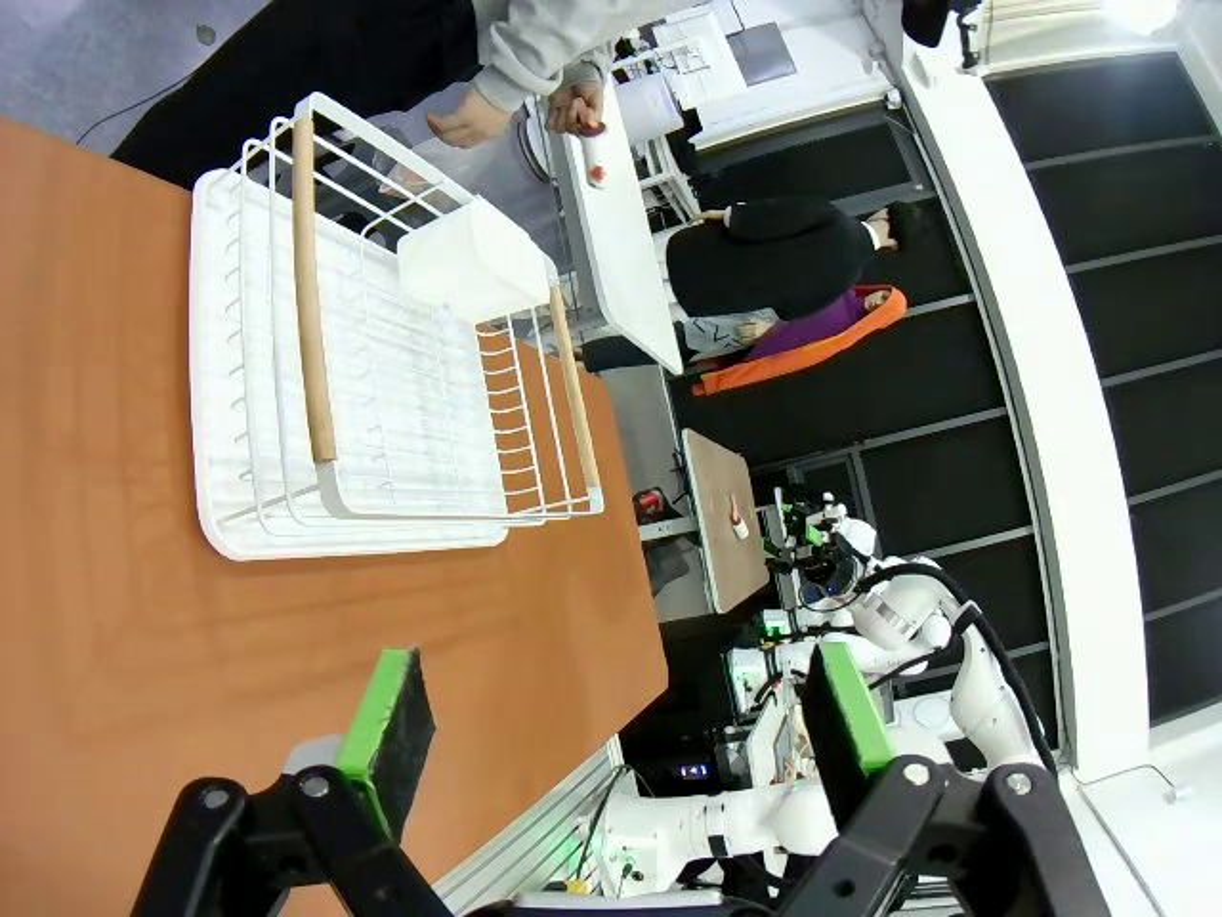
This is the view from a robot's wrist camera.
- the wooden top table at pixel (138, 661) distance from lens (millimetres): 341
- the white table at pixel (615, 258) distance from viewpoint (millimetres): 1429
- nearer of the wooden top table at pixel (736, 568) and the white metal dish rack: white metal dish rack
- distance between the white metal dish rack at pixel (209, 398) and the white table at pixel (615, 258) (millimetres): 1115
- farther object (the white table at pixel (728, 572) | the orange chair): orange chair
